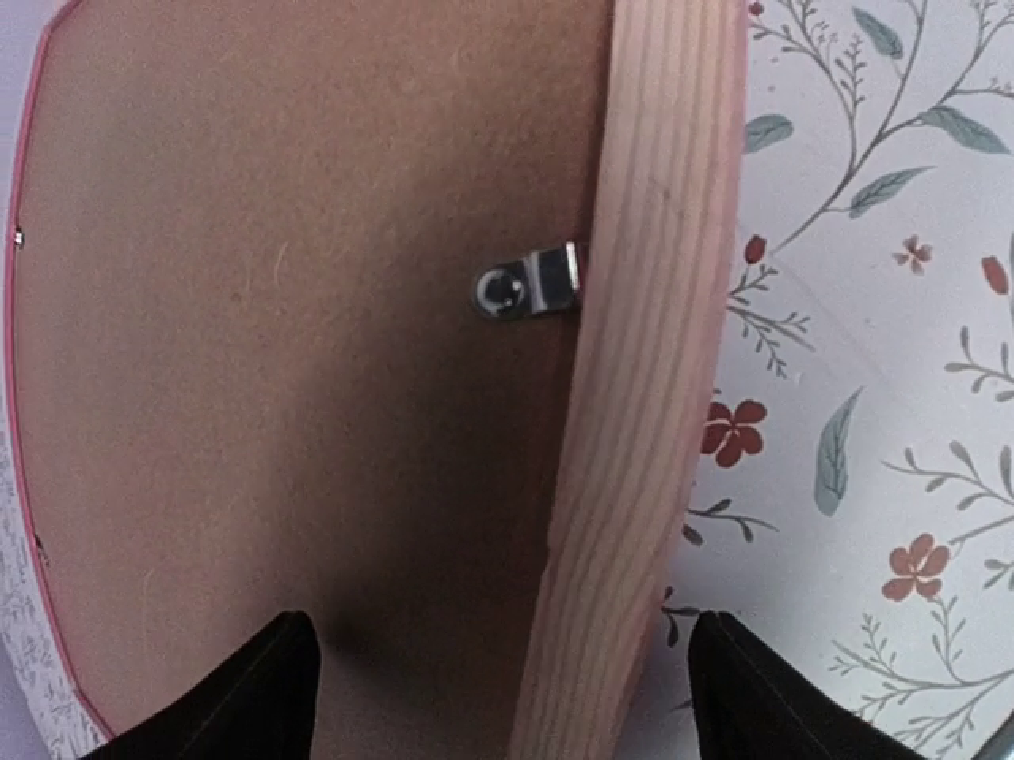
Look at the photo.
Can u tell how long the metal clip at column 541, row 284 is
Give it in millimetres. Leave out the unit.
23
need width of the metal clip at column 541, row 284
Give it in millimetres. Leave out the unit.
12
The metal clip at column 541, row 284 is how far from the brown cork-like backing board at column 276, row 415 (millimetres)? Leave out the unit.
77
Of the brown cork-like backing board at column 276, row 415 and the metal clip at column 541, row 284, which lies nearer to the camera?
metal clip
